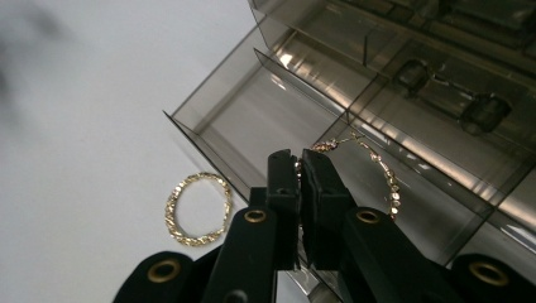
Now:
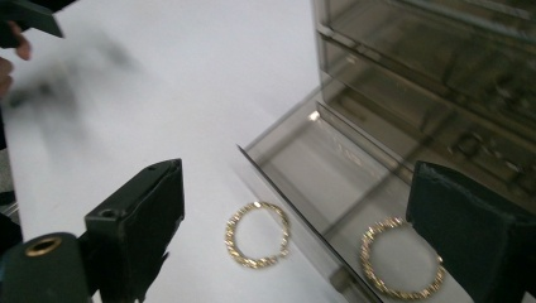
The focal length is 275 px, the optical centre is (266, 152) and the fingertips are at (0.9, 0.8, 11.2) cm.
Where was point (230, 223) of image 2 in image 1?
[171, 199]
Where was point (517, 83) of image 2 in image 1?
out of view
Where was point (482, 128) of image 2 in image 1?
[427, 49]
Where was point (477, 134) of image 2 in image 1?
[423, 60]
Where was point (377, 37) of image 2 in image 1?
out of view
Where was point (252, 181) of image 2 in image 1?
[192, 150]
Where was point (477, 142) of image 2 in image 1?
[423, 70]
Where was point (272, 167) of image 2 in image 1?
[213, 132]
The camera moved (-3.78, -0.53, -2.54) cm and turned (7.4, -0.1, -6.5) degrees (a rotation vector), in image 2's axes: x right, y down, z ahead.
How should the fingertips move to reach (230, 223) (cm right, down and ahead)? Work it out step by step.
Match in image 1: (171, 199)
Lens distortion: small
With the camera's turn undone = (171, 199) rotated by (-7.4, 0.1, 6.5) degrees = (162, 225)
Parallax in x = 162 - 230 = -68 px
Pixels from centre = 162 - 266 = -104 px
Depth = (focal length × move right - pixels from centre × move ahead) / parallax = (275 × (-3.78) - (-104) × (-2.54)) / (-68) = (-1039.5 - 264.16) / (-68) = -1303.66 / (-68) = 19.2 cm
Right of the camera = (x - centre x) × depth / focal length = (230 - 266) × 19.2 / 275 = -2.5 cm
Down from the camera = (y - centre y) × depth / focal length = (223 - 152) × 19.2 / 275 = 5.0 cm
Offset = (right, down, depth) - fingertips = (-2.5, 5.0, 19.2) - (0.9, 0.8, 11.2) = (-3.4, 4.2, 8.0) cm
Between the fingers? no
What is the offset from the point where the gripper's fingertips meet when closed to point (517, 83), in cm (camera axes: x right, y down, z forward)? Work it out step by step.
Match in image 1: out of view, so can't triangulate
Depth ≈ 9.4 cm
Right of the camera = (x - centre x) × depth / focal length = (517 - 266) × 9.4 / 275 = 8.6 cm
Down from the camera = (y - centre y) × depth / focal length = (83 - 152) × 9.4 / 275 = -2.4 cm
Offset = (right, down, depth) - fingertips = (8.6, -2.4, 9.4) - (0.9, 0.8, 11.2) = (7.7, -3.2, -1.8) cm
Between the fingers? no
